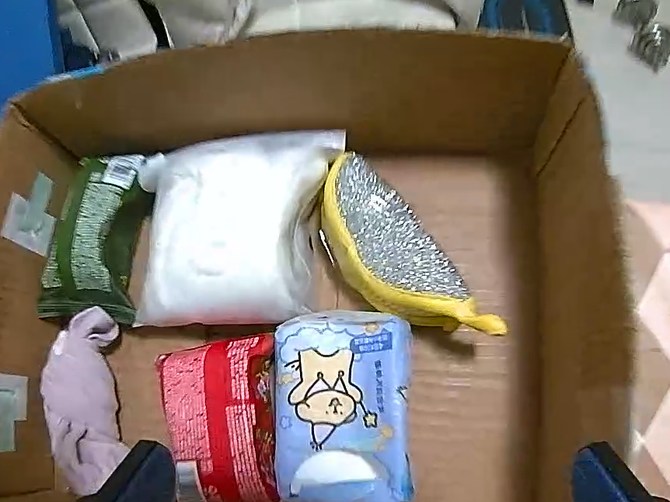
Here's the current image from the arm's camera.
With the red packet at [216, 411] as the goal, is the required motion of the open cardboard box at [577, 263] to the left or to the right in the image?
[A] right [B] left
[B] left
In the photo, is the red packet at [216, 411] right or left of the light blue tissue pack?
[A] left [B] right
[A] left
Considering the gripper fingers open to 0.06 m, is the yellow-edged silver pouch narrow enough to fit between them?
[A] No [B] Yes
[B] Yes
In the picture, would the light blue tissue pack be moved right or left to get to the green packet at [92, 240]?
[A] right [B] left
[B] left
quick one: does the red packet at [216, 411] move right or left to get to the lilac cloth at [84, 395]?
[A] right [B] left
[B] left
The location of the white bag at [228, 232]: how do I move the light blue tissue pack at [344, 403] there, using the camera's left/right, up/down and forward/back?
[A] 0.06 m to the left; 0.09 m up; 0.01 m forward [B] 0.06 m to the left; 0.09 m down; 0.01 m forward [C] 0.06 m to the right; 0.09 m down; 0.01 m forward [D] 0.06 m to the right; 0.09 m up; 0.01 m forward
[A] 0.06 m to the left; 0.09 m up; 0.01 m forward
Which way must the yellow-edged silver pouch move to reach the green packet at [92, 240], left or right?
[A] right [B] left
[B] left
